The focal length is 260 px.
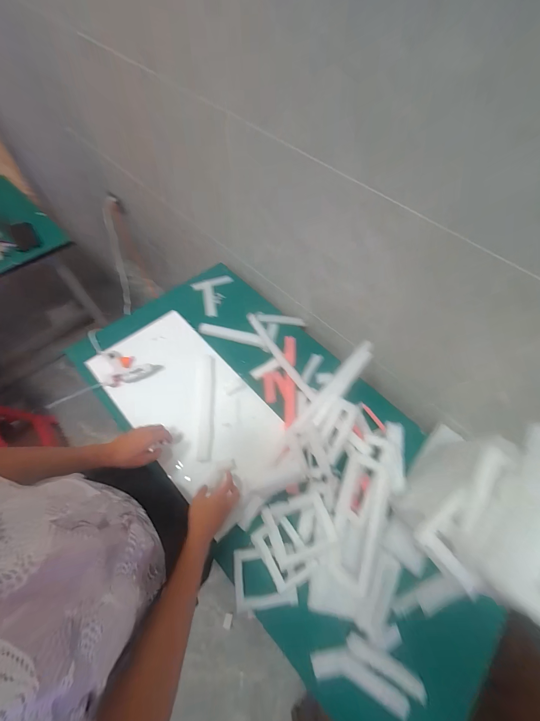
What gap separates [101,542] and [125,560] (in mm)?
55

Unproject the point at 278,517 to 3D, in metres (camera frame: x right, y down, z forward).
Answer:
(0.018, 0.342, 0.565)

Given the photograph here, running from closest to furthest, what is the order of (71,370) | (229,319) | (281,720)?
(229,319), (281,720), (71,370)

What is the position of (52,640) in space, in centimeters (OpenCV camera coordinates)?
(-16.4, 21.1, 19.6)

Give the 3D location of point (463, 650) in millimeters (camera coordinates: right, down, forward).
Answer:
(375, 561, 503)

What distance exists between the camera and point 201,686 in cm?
99.0

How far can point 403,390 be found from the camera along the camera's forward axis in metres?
0.744

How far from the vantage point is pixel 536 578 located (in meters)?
0.288

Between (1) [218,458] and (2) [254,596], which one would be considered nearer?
(2) [254,596]

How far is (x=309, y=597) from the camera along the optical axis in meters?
0.523

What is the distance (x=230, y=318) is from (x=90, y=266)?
1354 millimetres

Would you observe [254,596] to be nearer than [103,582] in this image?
No

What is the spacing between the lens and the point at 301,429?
2.168 feet

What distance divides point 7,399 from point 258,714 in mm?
1827

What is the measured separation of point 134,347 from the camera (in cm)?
77.8

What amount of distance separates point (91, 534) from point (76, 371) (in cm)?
159.9

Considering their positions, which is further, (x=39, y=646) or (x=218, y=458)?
(x=218, y=458)

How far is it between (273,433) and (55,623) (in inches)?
19.91

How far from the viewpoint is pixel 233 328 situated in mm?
836

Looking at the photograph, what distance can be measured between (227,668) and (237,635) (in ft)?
0.331

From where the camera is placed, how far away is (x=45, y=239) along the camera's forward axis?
1.113m

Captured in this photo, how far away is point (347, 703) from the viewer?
1.555 feet

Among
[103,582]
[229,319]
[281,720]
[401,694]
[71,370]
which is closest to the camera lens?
[103,582]
